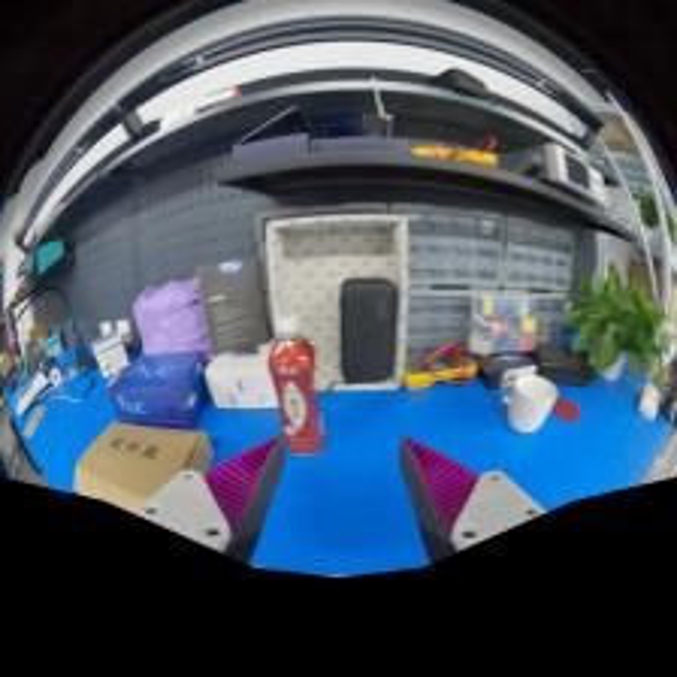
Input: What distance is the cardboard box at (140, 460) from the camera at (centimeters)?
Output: 26
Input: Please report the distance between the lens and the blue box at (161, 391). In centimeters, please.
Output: 38
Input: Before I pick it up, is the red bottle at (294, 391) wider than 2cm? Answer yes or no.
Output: yes
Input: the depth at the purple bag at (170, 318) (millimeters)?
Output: 517
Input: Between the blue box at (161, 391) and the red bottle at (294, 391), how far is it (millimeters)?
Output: 262
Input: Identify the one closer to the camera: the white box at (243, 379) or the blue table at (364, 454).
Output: blue table
